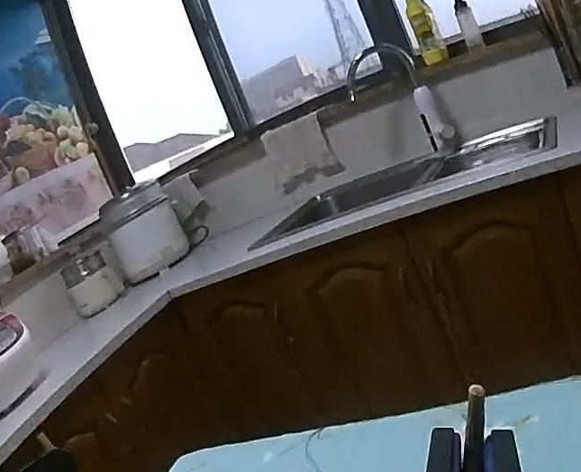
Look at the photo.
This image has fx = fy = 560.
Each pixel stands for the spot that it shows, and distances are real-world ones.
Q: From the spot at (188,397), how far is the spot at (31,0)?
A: 192.6 cm
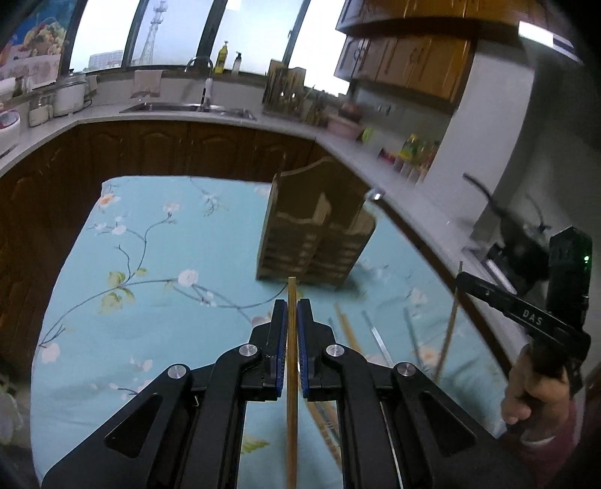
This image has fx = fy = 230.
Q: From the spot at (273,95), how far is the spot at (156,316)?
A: 154.2 cm
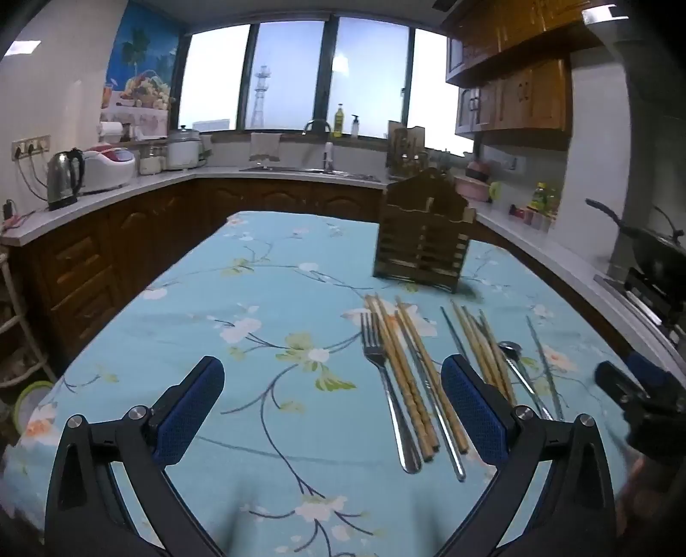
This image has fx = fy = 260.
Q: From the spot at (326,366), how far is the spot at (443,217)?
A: 27.0 cm
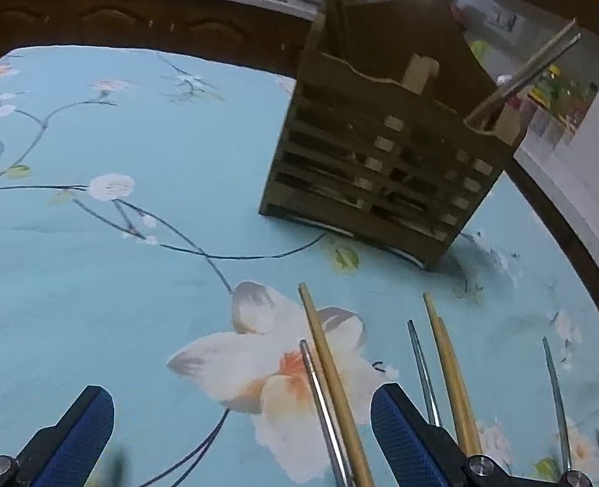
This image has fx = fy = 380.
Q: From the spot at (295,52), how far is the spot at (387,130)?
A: 107.8 cm
